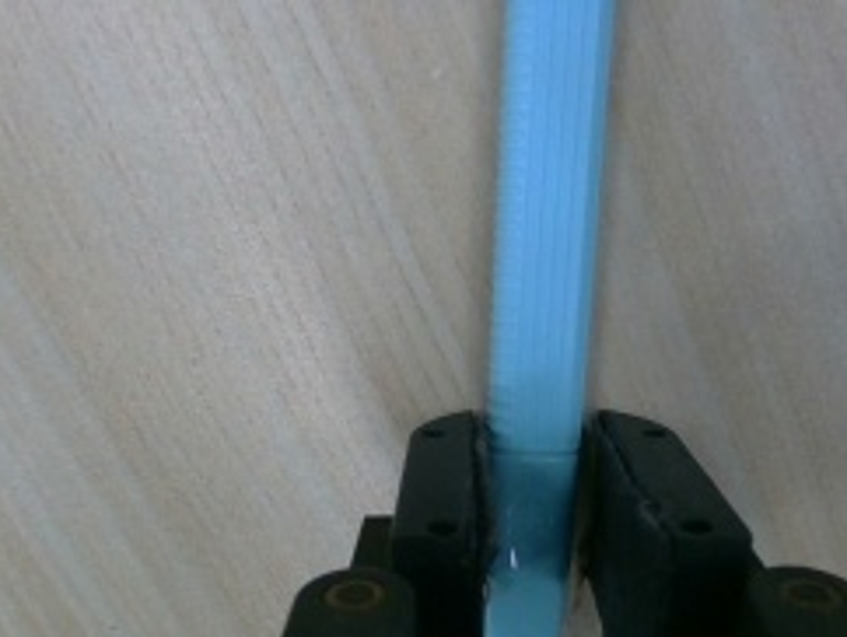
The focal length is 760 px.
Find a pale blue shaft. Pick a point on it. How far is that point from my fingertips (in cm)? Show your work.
Where the fingertips would meet: at (544, 470), depth ≈ 11.4 cm
Pale blue shaft: at (533, 428), depth ≈ 8.7 cm
Ahead = object depth − fingertip depth = 8.7 − 11.4 = -2.7 cm
Right of the fingertips ≈ -0.3 cm
Down from the fingertips ≈ -0.7 cm
Distance = √(ahead² + right² + down²) = √((-2.7)² + (-0.3)² + (-0.7)²) = 2.8 cm
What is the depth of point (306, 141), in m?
0.098
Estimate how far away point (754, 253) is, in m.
0.101
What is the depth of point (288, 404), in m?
0.108
